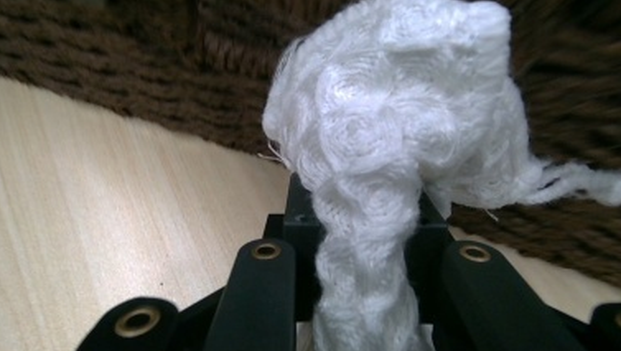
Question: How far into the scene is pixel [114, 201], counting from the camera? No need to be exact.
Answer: Roughly 16 cm from the viewpoint.

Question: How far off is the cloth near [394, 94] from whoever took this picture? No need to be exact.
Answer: Close to 6 cm.

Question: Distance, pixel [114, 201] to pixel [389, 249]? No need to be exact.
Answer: approx 14 cm

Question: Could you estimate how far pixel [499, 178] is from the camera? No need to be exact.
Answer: Maybe 7 cm.

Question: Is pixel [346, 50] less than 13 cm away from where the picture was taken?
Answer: yes

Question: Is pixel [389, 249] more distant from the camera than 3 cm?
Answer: yes

